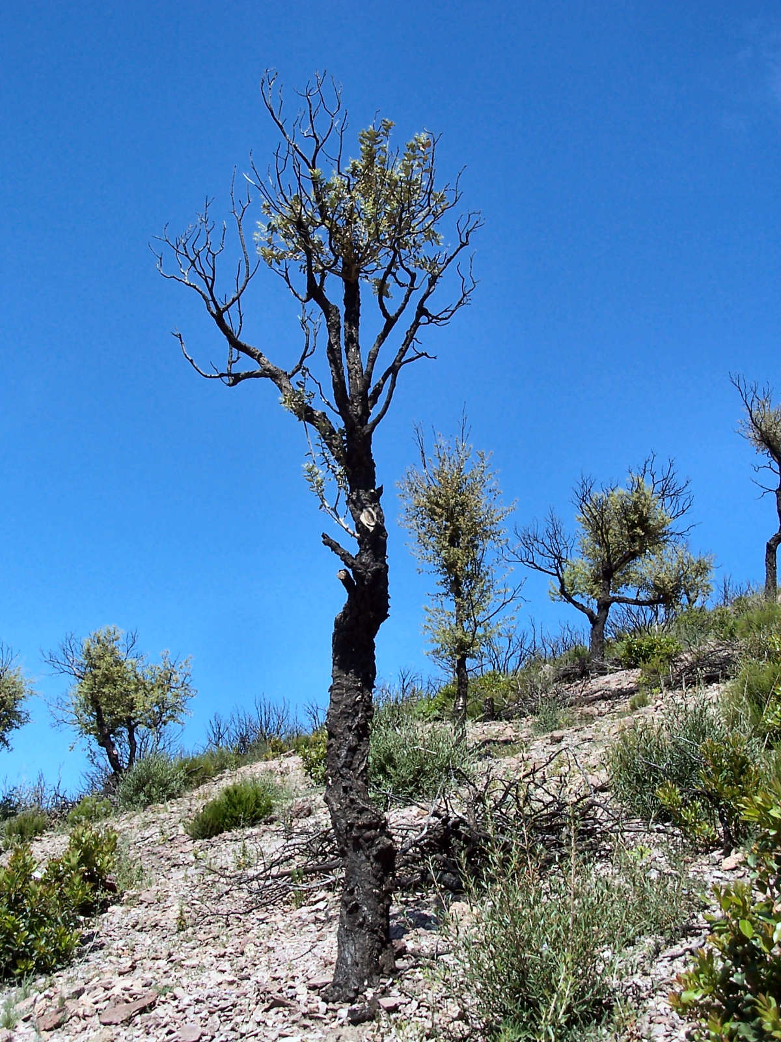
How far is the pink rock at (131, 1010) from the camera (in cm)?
505.9
